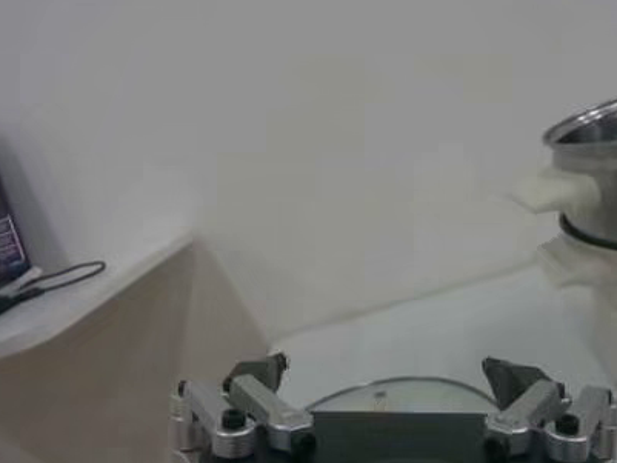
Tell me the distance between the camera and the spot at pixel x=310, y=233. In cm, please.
The spot at pixel x=310, y=233 sits about 78.0 cm away.

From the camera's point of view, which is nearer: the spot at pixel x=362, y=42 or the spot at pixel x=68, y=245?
The spot at pixel x=362, y=42 is closer to the camera.

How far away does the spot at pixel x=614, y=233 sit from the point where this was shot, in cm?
Around 32.3 cm.

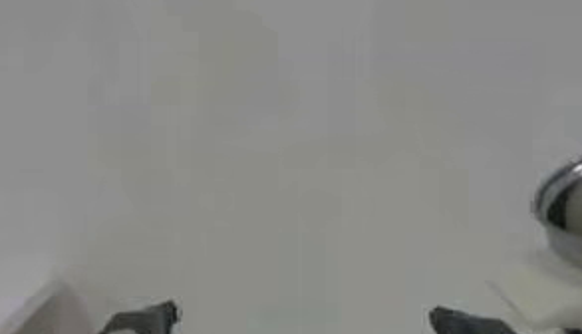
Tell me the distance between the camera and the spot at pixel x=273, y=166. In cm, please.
The spot at pixel x=273, y=166 sits about 73.1 cm away.

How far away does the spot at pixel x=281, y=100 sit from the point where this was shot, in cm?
Around 72.1 cm.

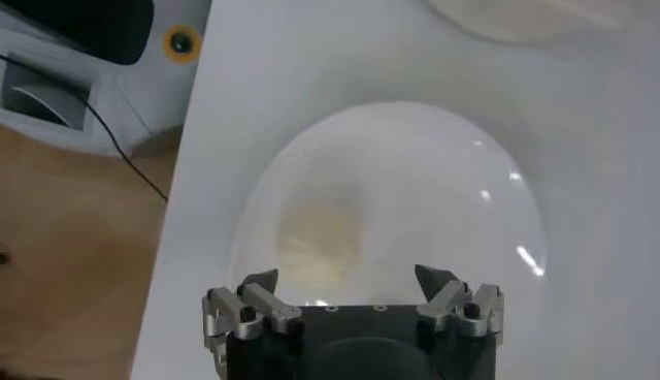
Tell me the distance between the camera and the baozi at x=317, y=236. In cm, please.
The baozi at x=317, y=236 sits about 32.6 cm away.

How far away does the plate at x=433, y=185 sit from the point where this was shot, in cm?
Around 34.6 cm.

